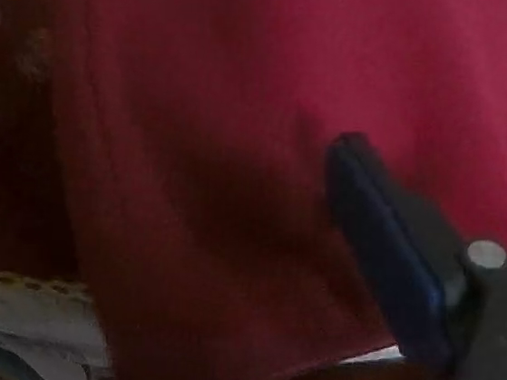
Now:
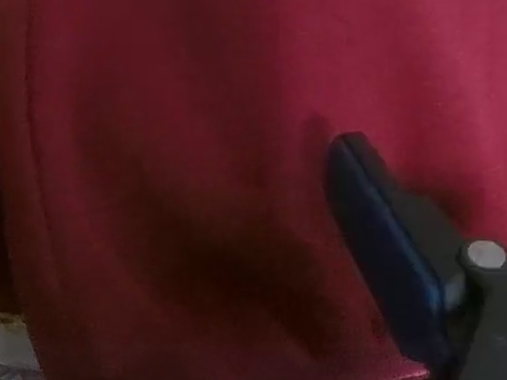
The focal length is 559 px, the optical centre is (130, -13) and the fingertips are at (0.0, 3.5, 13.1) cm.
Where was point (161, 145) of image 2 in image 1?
[205, 115]
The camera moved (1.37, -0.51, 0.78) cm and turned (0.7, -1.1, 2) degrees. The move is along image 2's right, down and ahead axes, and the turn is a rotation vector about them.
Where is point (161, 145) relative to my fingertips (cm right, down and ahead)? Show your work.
Same point in image 1: (205, 115)
Lens distortion: small
With the camera's turn undone = (205, 115) rotated by (-0.7, 1.1, -2) degrees = (221, 120)
Shift in x = 221 - 161 = 60 px
Pixels from centre = 221 - 130 = 91 px
Depth = (focal length * move right - pixels from centre * move ahead) / shift = (559 * 1.37 - 91 * 0.78) / 60 = (765.83 - 70.98) / 60 = 694.85 / 60 = 11.6 cm
Right of the camera = (x - centre x) * depth / focal length = (161 - 130) * 11.6 / 559 = 0.6 cm
Down from the camera = (y - centre y) * depth / focal length = (145 - (-13)) * 11.6 / 559 = 3.3 cm
Offset = (right, down, depth) - fingertips = (0.6, 3.3, 11.6) - (0.0, 3.5, 13.1) = (0.6, -0.2, -1.5) cm
If I closed now, would that point be between the fingertips? yes
